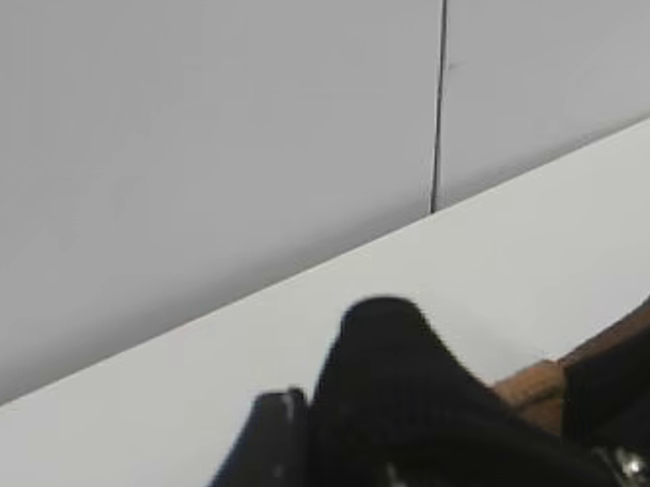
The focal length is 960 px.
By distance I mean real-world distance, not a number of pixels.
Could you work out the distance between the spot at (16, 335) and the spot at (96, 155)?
9.2 centimeters
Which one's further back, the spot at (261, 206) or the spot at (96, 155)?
the spot at (261, 206)
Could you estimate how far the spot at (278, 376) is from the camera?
44.1 centimeters
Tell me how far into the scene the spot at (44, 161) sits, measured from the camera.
41.2 centimeters
